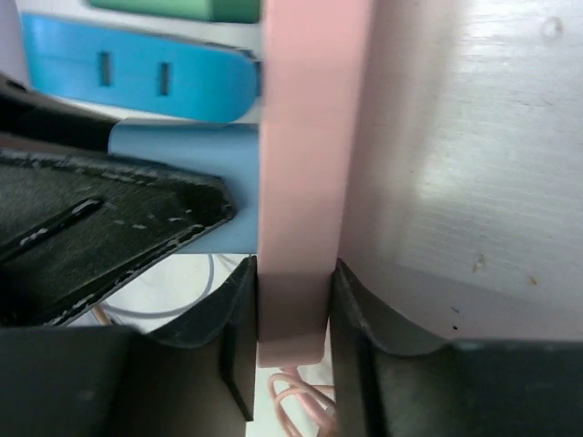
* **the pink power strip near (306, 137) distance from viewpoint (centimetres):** 10.1
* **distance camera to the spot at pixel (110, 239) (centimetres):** 10.0
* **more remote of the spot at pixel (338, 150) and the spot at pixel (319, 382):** spot at pixel (319, 382)
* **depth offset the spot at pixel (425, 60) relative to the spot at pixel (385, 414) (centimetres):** 4.8
